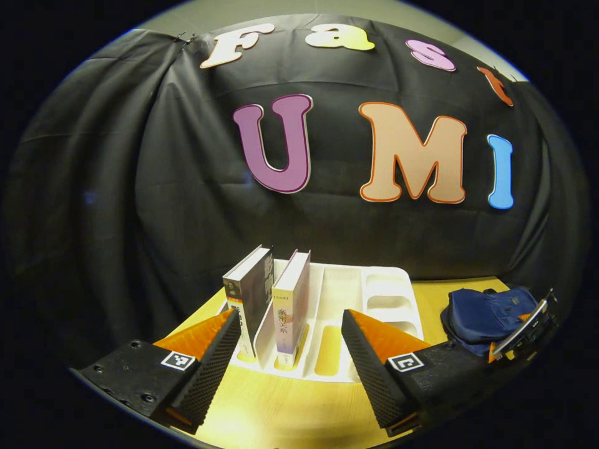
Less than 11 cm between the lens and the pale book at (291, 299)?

No

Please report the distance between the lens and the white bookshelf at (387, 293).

31.7 cm

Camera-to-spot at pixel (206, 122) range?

49.2 cm

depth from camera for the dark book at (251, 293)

29.0 cm

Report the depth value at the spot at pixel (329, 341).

37.9 cm

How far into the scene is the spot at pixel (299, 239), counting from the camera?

61.0 cm

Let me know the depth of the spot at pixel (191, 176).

54.8 cm

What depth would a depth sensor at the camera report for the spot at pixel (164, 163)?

49.7 cm

